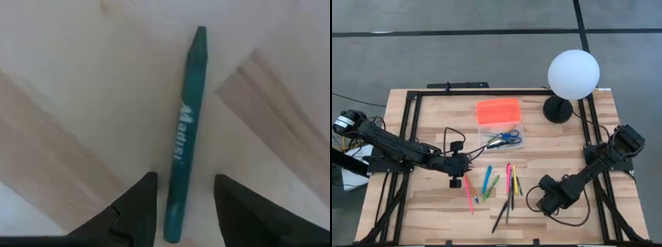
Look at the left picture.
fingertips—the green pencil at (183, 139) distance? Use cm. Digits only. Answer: 2.2
